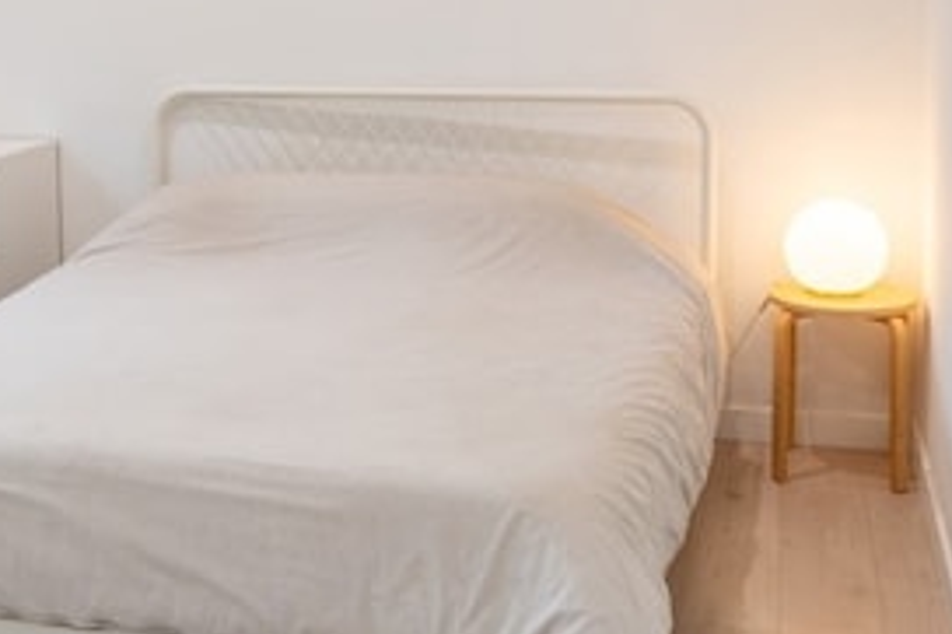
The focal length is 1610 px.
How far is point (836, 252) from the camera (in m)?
3.883
